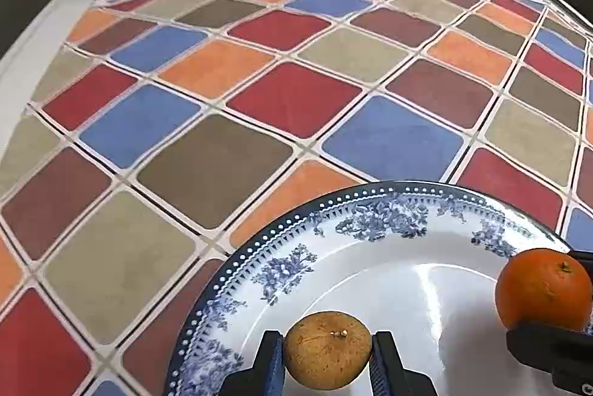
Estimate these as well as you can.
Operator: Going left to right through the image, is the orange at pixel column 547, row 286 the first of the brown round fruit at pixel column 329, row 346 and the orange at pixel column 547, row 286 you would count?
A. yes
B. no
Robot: B.
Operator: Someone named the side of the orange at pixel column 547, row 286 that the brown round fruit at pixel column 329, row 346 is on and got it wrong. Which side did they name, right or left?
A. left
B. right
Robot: B.
